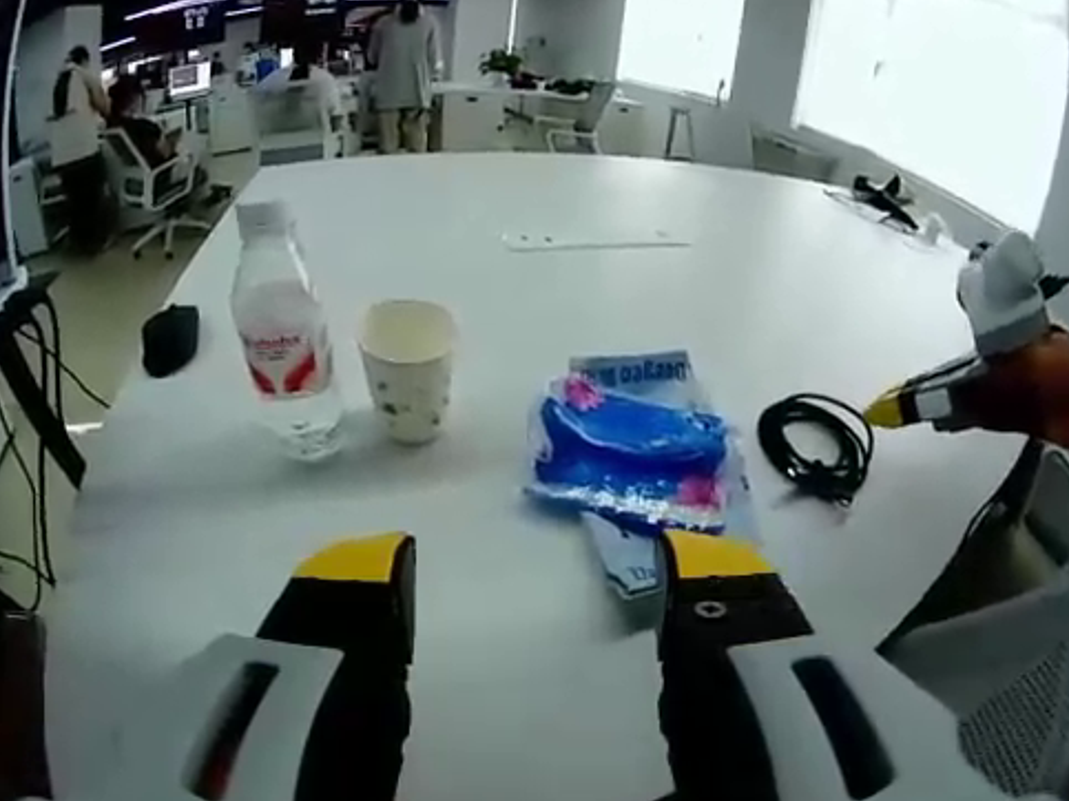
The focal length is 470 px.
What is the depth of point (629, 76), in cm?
431.1
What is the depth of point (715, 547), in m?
0.10
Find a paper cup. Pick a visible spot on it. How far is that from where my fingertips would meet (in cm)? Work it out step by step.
Where the fingertips would meet: pixel (526, 512), depth ≈ 12.4 cm
Paper cup: pixel (406, 337), depth ≈ 30.9 cm
Ahead = object depth - fingertip depth = 30.9 - 12.4 = 18.5 cm
Right of the fingertips ≈ -8.6 cm
Down from the fingertips ≈ -4.7 cm
Total distance = √(ahead² + right² + down²) = √(18.5² + (-8.6)² + (-4.7)²) = 20.9 cm
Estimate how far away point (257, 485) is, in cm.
25.9
